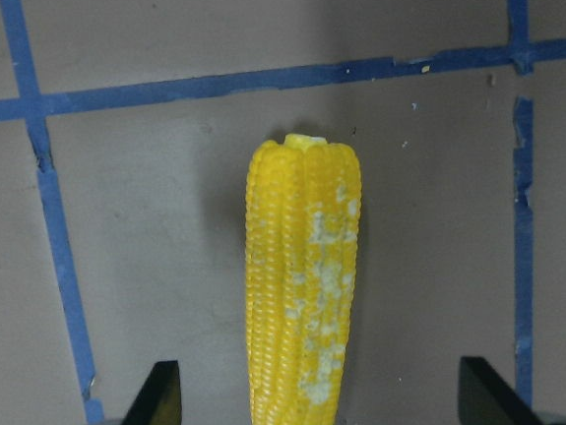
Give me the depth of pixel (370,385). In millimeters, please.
257 mm
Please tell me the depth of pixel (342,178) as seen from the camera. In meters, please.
0.190 m
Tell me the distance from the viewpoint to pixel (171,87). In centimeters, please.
21.8 cm
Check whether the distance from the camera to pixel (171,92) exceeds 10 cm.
Yes
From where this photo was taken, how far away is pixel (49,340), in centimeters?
24.3 cm
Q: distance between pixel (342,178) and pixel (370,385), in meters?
0.132 m
